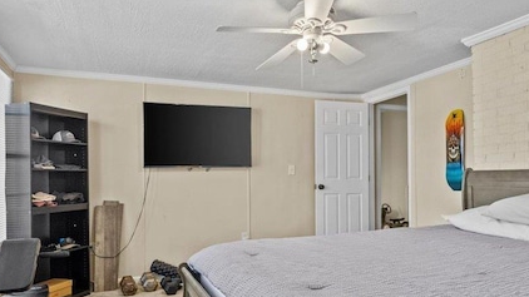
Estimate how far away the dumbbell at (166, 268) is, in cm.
429.7
